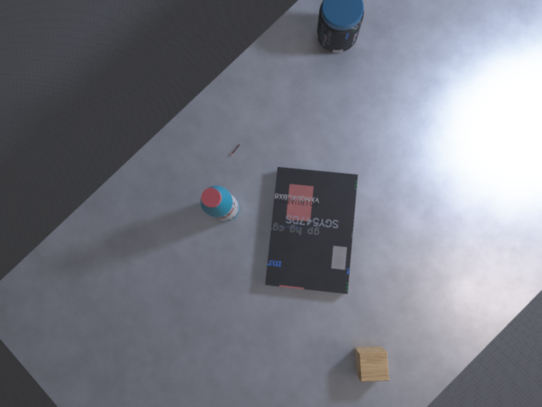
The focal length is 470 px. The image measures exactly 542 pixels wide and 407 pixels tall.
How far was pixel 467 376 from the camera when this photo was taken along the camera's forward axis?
1498 mm

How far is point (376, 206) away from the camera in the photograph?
0.88 metres

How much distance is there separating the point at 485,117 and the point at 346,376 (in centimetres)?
55.0

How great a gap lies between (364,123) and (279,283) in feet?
1.13

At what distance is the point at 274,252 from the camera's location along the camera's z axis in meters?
0.86

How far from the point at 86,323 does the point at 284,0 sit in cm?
129.3

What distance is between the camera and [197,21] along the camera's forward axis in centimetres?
167.1

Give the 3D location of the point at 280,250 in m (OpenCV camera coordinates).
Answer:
(0.018, 0.086, 0.855)

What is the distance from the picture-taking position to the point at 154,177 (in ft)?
2.97

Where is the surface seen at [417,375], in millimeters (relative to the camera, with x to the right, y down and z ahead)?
(264, 310, 843)

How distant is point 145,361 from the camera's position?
34.11 inches

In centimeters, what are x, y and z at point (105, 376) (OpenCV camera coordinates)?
(-30.7, 32.0, 86.6)

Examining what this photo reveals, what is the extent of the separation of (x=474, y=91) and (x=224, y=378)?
716 millimetres

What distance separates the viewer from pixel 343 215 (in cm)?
85.8

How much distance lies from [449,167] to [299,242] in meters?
0.32

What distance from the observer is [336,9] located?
0.82m

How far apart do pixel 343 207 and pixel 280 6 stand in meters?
1.08

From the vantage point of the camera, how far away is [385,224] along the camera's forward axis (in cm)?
87.5
